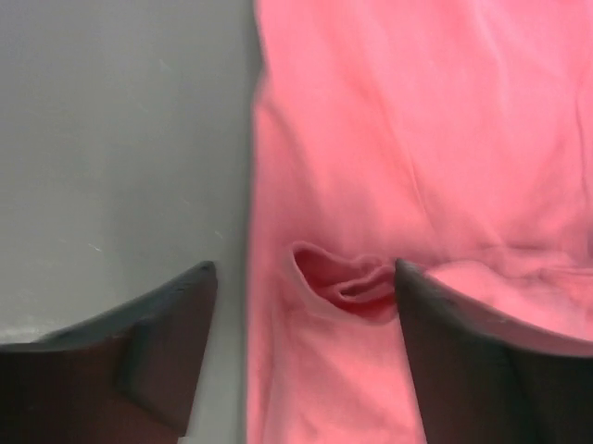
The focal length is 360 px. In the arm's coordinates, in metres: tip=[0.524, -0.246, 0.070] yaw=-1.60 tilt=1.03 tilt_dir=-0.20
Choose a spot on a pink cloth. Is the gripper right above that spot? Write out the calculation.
Pink cloth: pixel (424, 127)
Going straight down, the gripper lands at: (285, 269)
Offset right in the picture ≈ 0.079 m
Offset up in the picture ≈ 0.080 m
Picture right, in the arm's axes = (cos(yaw), sin(yaw)) = (cos(-1.60), sin(-1.60)) = (-0.029, -1.000)
Picture up, in the arm's axes = (-sin(yaw), cos(yaw)) = (1.000, -0.029)
Move = offset right · picture right + offset up · picture up = 0.079 · (-0.029, -1.000) + 0.080 · (1.000, -0.029) = (0.078, -0.081) m
Target = tip + move = (0.524, -0.246) + (0.078, -0.081) = (0.602, -0.327) m
Distance to move = √(0.078² + (-0.081)²) = 0.112 m
Lined up (within 0.02 m)? 0.112 ≥ 0.02, so no
